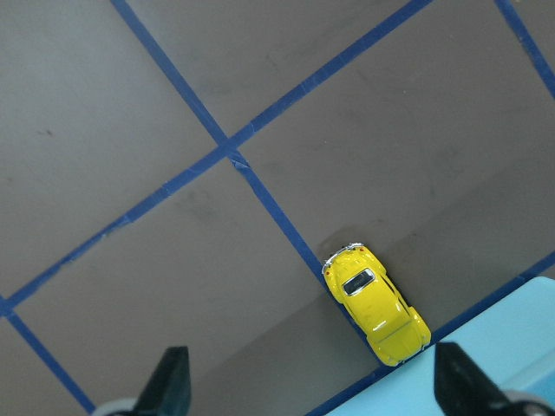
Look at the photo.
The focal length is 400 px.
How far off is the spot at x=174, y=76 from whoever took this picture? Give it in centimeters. I'd estimate 31.8cm.
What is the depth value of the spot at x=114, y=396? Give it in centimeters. It's 36.0cm away.
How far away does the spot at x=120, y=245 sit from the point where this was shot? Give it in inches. Looks like 13.3in.
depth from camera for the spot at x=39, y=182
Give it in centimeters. Approximately 33.1cm.
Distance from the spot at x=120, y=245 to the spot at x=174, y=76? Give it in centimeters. Looks like 14.6cm.
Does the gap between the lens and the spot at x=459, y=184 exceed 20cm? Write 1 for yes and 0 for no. 1
